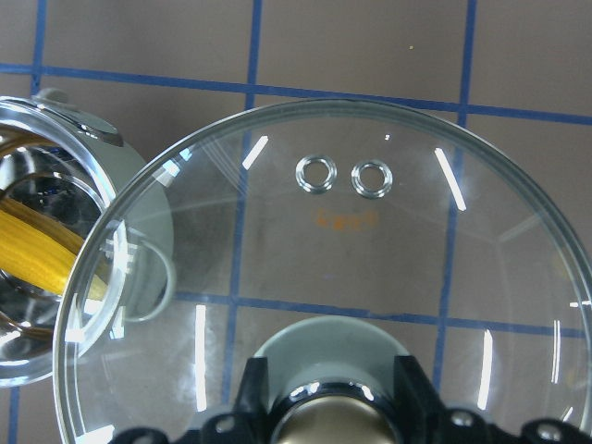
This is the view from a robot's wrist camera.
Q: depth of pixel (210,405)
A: 27.6cm.
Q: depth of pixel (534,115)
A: 47.2cm.
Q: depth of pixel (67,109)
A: 38.3cm.
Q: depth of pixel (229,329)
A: 42.5cm.
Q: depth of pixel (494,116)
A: 47.3cm.
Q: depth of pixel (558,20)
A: 46.7cm.
